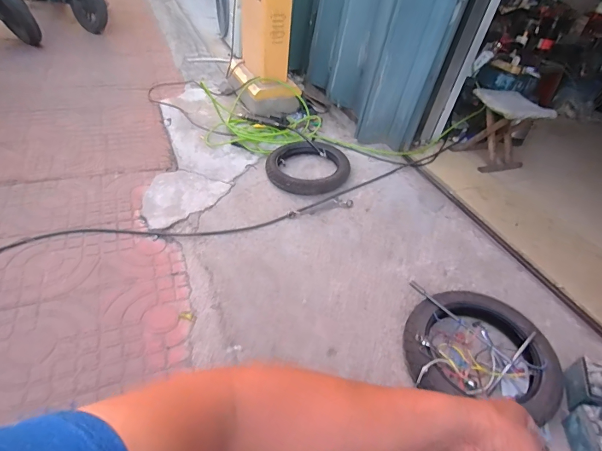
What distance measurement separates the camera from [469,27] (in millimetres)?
1439

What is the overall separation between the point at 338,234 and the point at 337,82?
103.3cm

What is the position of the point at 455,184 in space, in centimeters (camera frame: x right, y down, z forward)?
(63.9, -16.9, 148.8)

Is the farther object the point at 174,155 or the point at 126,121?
the point at 126,121

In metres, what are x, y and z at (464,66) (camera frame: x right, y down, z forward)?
(0.705, -0.686, 1.549)

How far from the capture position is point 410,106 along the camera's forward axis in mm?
1517

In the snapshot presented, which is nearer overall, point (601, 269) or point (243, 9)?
point (601, 269)

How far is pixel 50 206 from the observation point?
1.232 meters

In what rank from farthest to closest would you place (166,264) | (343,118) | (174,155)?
1. (343,118)
2. (174,155)
3. (166,264)

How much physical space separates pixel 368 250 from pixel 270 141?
2.555 feet

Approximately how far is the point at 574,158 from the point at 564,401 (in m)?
1.496

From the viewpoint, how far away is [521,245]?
1.230 m

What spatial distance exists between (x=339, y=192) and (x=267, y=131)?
22.93 inches

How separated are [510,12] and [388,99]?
1207 millimetres

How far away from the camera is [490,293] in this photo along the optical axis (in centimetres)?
106.0

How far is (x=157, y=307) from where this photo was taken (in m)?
1.002

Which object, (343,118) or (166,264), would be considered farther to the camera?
(343,118)

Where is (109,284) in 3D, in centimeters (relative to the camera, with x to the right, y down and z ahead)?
(-54.8, 17.0, 103.0)

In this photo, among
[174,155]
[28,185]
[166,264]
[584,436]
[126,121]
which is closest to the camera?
[584,436]

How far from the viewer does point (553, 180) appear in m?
1.684

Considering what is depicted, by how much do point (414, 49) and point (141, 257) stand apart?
1.264 meters

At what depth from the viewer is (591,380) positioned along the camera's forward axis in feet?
2.620

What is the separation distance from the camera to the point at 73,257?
3.546 feet
